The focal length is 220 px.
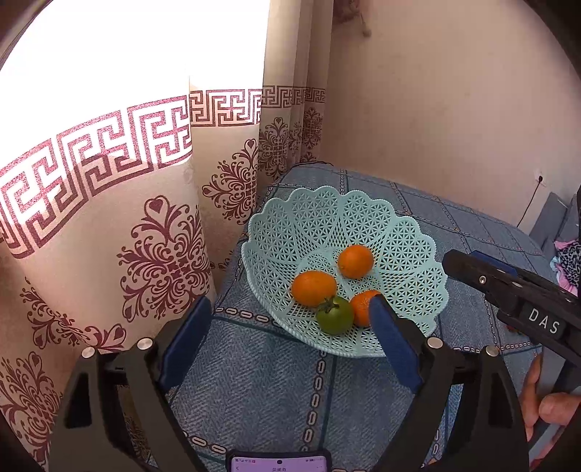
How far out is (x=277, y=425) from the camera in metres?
0.128

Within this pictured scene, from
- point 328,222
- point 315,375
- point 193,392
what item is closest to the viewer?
point 193,392

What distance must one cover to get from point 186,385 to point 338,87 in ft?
3.726

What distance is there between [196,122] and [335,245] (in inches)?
9.47

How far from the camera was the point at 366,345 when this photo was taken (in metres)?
0.165

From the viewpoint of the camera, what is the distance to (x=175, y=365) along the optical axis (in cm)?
6.5

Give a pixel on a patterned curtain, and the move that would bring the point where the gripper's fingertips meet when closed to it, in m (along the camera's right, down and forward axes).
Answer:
(163, 254), offset (-0.106, -0.021, 0.040)

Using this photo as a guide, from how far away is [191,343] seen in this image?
3.18 inches

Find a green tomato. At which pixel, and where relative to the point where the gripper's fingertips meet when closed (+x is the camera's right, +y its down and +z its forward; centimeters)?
(334,315), offset (3.8, 2.9, 4.3)

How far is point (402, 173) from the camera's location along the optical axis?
1029mm

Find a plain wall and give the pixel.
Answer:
(435, 109)

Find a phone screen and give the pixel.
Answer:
(279, 462)

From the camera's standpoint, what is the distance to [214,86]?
0.699 feet

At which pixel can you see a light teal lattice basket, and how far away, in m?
[326, 192], 0.286 m

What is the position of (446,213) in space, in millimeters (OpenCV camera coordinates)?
(356, -55, 410)

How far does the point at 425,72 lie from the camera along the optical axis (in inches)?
26.85

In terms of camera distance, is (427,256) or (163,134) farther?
(427,256)

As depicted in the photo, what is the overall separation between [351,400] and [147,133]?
254 millimetres

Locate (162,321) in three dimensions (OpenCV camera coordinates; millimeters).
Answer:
(-132, 87, 196)

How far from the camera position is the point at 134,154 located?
11.4 centimetres

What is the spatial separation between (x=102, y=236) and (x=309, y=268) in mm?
209

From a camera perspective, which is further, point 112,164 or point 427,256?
point 427,256
